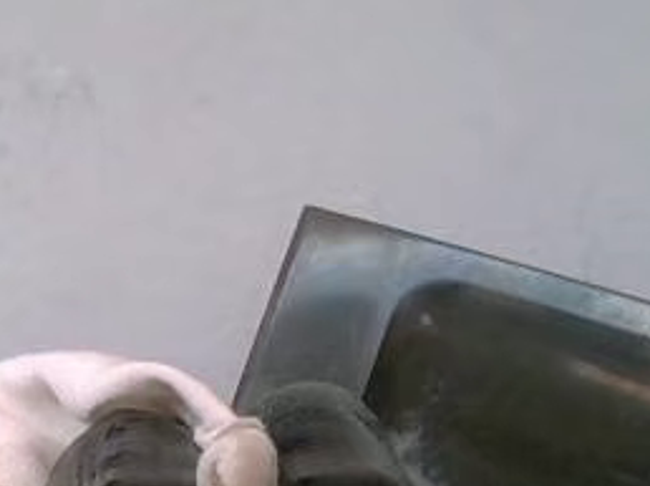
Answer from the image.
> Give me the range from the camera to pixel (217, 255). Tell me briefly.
Estimated at 675 millimeters.
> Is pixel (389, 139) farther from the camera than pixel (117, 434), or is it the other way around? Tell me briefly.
That would be pixel (389, 139).
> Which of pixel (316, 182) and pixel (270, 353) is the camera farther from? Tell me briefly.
Pixel (316, 182) lies farther out.
